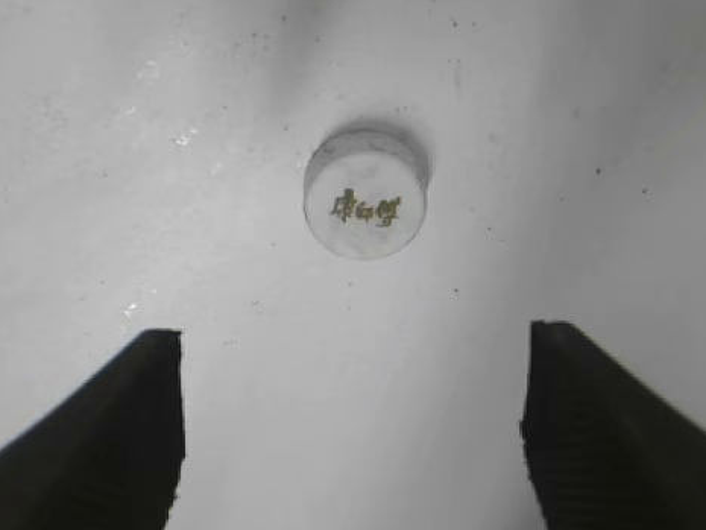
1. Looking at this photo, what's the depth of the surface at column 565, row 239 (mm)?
187 mm
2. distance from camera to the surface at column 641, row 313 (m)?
0.197 m
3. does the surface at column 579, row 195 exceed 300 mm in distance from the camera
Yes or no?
no
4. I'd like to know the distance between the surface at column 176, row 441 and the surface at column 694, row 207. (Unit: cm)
13.5 cm
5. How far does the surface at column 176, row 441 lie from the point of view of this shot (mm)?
114 mm
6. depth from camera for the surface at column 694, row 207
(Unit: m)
0.182 m
